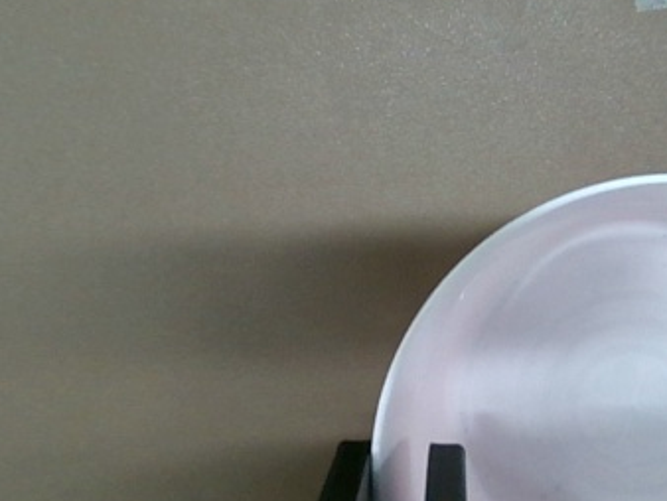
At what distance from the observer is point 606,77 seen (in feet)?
0.590

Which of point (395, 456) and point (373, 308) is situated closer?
point (395, 456)

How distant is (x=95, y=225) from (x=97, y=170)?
0.047ft

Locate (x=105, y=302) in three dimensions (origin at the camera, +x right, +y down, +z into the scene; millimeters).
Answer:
(-59, 13, 212)

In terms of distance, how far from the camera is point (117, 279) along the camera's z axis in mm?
211

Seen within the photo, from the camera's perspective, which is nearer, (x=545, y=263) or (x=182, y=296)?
(x=545, y=263)

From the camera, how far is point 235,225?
7.98 inches

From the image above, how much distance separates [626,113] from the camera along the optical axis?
0.180m

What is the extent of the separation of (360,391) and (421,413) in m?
0.029

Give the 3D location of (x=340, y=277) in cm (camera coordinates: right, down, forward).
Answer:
(0.2, 0.7, 20.0)

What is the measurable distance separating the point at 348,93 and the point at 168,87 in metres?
0.046

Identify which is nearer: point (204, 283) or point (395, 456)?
point (395, 456)

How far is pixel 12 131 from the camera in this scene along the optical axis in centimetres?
21.1

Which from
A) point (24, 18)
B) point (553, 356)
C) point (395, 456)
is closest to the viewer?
point (395, 456)

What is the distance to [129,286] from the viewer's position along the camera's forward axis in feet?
0.690

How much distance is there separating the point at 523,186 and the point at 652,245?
0.114 feet

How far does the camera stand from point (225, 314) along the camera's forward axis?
20.6cm

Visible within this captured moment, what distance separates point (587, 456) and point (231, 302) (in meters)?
0.098

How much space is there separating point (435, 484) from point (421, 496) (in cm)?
3.0

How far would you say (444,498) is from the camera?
0.137m

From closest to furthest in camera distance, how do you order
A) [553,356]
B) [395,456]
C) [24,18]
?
1. [395,456]
2. [553,356]
3. [24,18]

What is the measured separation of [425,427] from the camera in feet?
0.581

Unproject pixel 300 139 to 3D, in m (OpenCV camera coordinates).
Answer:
(-0.008, -0.028, 0.197)
